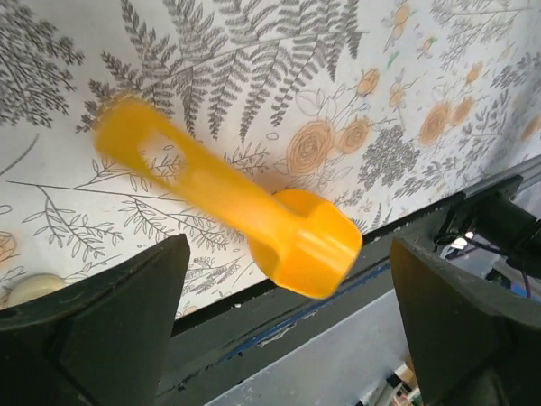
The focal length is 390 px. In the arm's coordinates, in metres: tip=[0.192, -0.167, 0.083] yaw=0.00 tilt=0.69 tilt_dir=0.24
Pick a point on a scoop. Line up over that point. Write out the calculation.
Scoop: pixel (306, 239)
Spot straight below the gripper: (214, 171)
Error right in the image ≈ 0.038 m
Error up in the image ≈ -0.054 m
Image right, in the arm's axes = (cos(yaw), sin(yaw)) = (cos(0.00), sin(0.00)) = (1.000, 0.000)
Image up, in the arm's axes = (-sin(yaw), cos(yaw)) = (0.000, 1.000)
Move = error right · image right + error up · image up = 0.038 · (1.000, 0.000) + (-0.054) · (0.000, 1.000) = (0.038, -0.054) m
New position = tip + move = (0.192, -0.167) + (0.038, -0.054) = (0.230, -0.221) m
Distance to move = √(0.038² + (-0.054)²) = 0.066 m
Lined up to begin with (within 0.02 m)? 0.066 ≥ 0.02, so no
